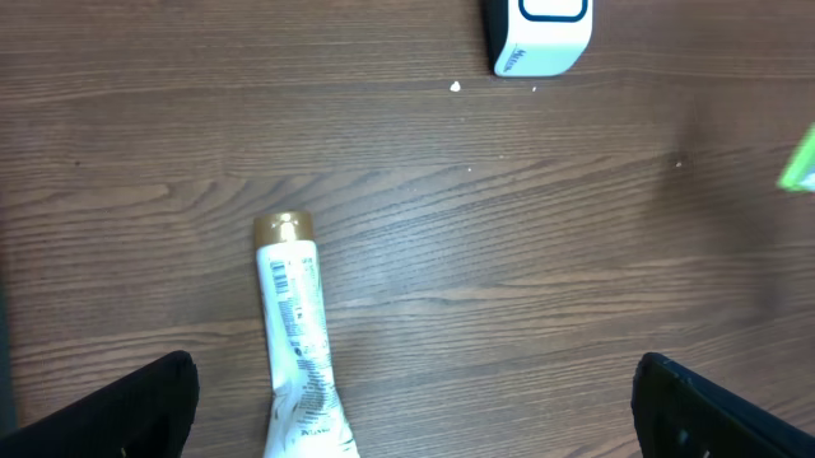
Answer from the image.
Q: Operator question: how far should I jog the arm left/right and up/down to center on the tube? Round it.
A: 7 cm to the left, then 19 cm down
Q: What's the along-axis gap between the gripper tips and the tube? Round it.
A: 14 cm
